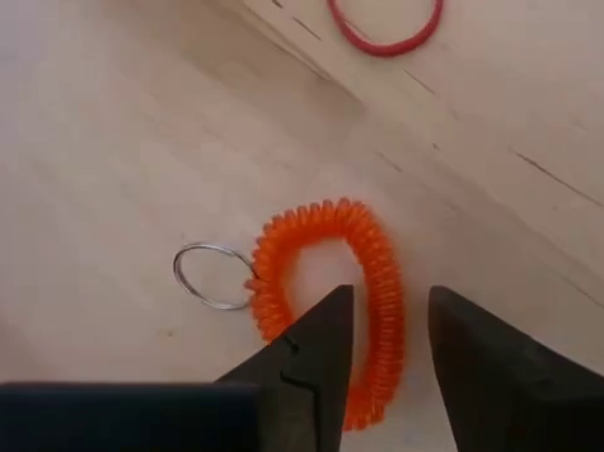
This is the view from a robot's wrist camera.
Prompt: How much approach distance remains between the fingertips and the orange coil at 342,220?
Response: About 0.012 meters

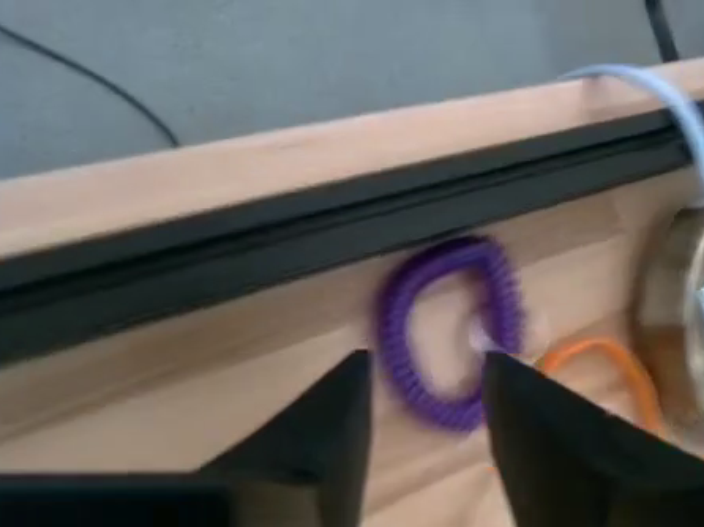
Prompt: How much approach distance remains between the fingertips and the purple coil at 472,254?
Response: About 0.049 meters

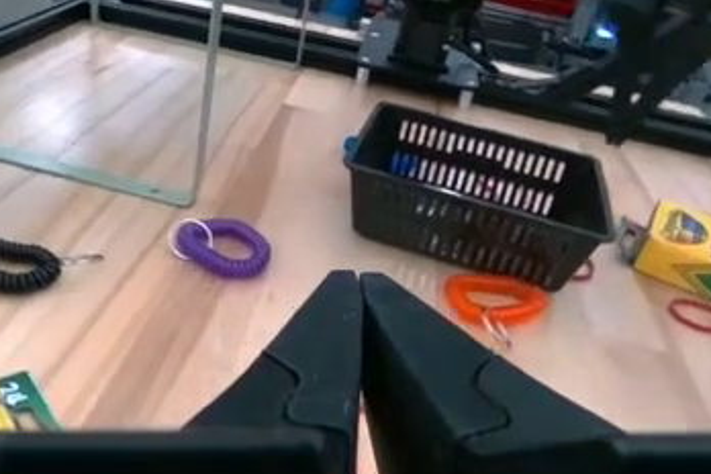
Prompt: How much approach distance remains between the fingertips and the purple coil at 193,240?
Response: About 0.248 meters

